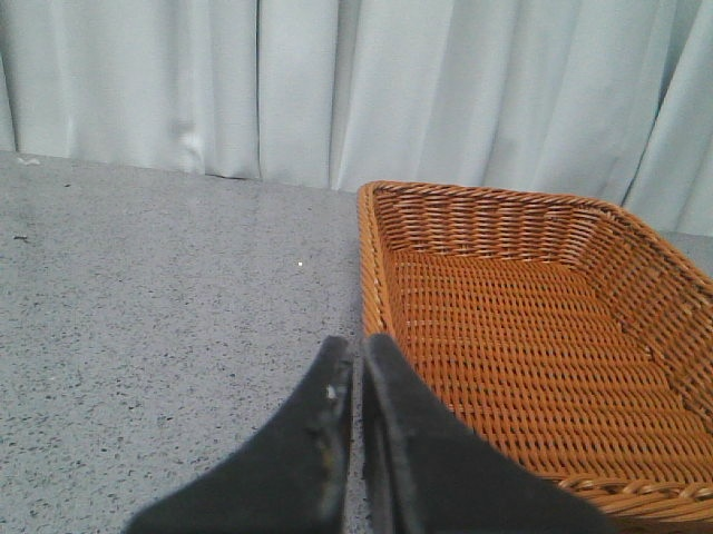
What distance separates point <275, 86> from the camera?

23 in

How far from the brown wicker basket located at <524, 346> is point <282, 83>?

15 in

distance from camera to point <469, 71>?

23 in

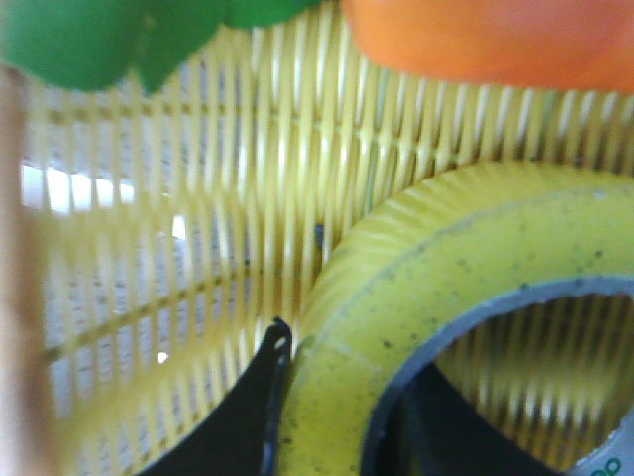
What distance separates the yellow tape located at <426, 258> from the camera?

3 in

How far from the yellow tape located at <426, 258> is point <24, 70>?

3 in

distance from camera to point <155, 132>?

4 in

